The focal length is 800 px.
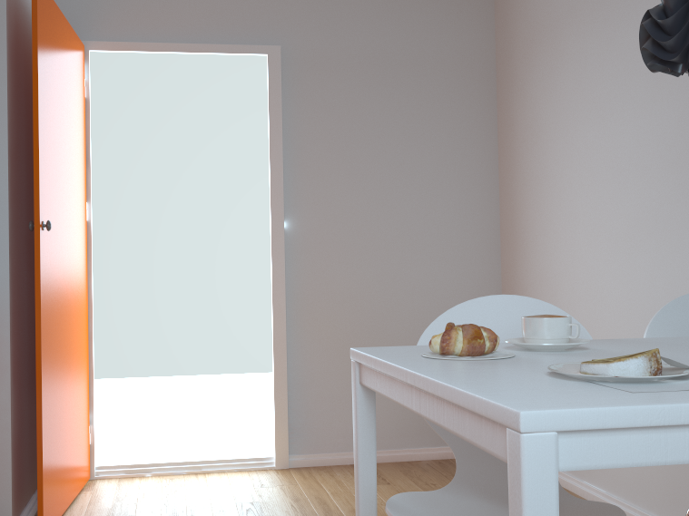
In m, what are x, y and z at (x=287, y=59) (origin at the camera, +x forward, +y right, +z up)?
(3.95, -0.28, 0.98)

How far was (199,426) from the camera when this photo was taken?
35.7 feet

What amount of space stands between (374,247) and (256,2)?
134 centimetres

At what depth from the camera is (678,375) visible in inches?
42.8

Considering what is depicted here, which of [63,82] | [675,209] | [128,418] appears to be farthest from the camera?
[128,418]

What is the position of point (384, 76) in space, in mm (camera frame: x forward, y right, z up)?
(4058, 198, 911)

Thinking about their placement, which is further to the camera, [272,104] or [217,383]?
[217,383]

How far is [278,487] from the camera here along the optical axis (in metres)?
3.52

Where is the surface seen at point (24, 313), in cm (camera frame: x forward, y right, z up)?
(306, -125, -22)

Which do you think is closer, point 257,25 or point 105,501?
point 105,501

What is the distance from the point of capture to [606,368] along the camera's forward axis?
3.70ft

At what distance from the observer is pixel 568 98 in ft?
11.3

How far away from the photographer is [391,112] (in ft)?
13.3

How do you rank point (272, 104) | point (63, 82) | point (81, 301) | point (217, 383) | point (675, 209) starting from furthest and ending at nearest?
point (217, 383)
point (272, 104)
point (81, 301)
point (63, 82)
point (675, 209)

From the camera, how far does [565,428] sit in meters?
0.89

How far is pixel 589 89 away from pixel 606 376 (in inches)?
96.0

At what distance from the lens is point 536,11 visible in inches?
147

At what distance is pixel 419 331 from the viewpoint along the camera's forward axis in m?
4.06

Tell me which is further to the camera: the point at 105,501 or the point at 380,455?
the point at 380,455

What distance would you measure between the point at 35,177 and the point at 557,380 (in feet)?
7.28

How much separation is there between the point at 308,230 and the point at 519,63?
1.29 m

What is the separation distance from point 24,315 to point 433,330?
184cm

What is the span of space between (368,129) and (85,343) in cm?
171
